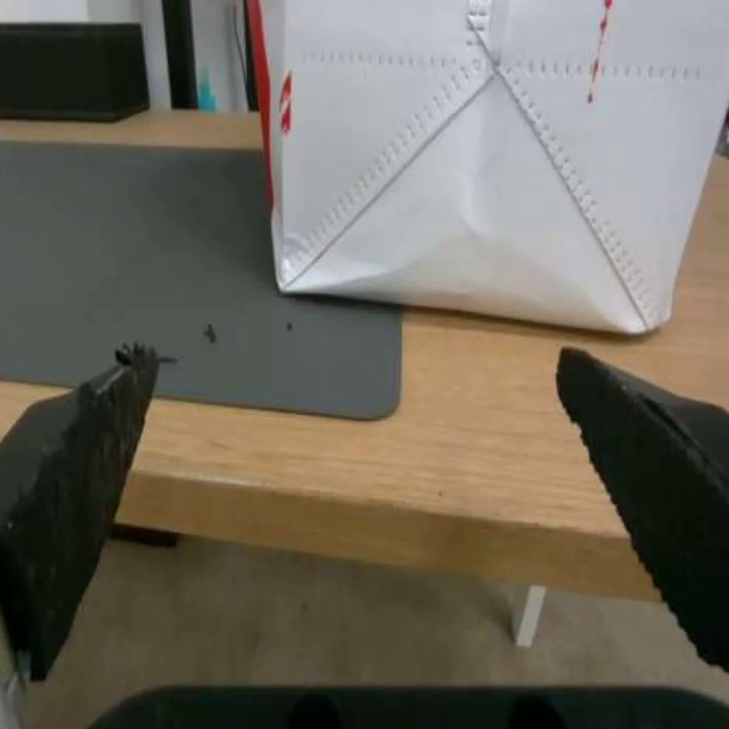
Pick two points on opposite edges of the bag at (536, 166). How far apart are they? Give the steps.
Actual size ≈ 21.9 cm
Edge pixels: (267, 166), (708, 166)
Size in pixels = 708 - 267 = 441 px
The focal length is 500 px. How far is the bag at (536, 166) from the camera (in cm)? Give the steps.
Distance from the camera = focal length * actual size / size in pixels = 500 * 21.9 / 441 = 24.8 cm
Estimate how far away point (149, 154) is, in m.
0.55
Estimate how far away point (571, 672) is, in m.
1.07
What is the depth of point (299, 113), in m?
0.26
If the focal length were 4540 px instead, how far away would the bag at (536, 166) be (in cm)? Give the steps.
Distance from the camera = focal length * actual size / size in pixels = 4540 * 21.9 / 441 = 225.5 cm
